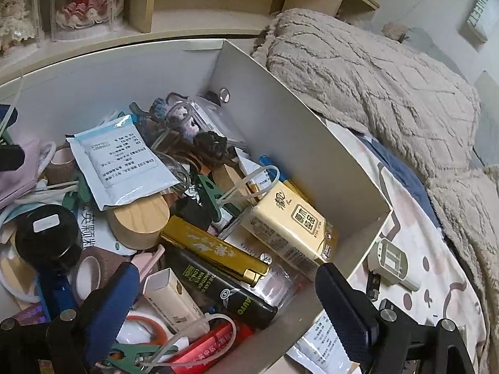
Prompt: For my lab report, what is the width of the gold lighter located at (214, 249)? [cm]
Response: 1.8 cm

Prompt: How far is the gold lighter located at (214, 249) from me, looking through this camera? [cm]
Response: 16.4 cm

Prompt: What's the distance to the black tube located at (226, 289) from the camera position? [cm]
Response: 15.0 cm

